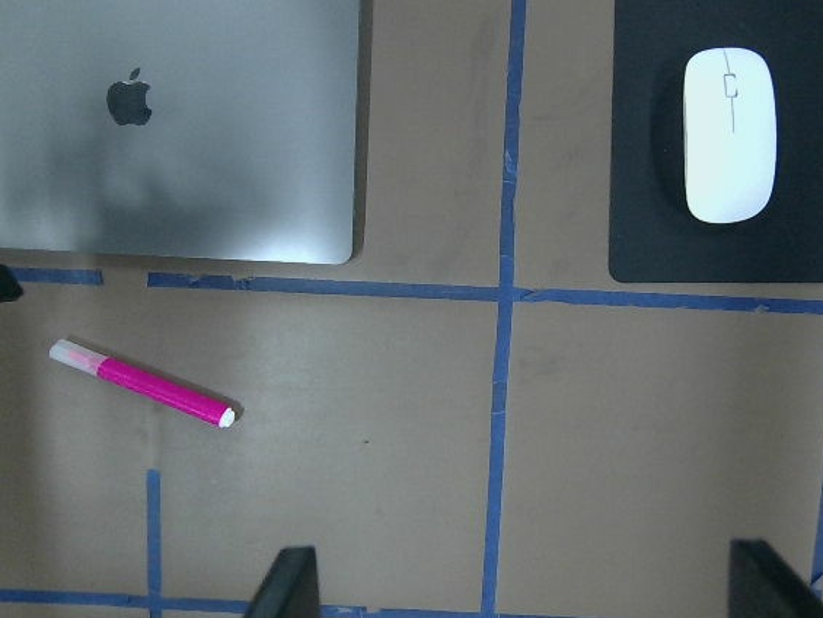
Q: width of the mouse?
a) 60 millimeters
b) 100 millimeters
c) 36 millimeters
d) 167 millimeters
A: a
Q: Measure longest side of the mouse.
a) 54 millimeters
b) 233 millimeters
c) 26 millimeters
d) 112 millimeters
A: d
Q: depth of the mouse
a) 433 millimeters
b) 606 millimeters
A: a
